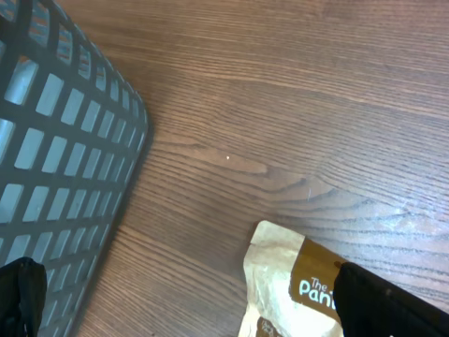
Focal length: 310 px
Prompt: How far left or right of the fingertips is the grey basket at 21,131 (inches)? Digits only. Positive means right.
Response: -3.8

Prompt: wrist view, how much up or down to line the jaws with the grey basket at 21,131 (inches)? Digits only. Count up as positive.
Response: 0.6

Prompt: How far ahead of the fingertips, along the gripper's axis, is the grey basket at 21,131 (inches)? Digits only.
Response: 3.8

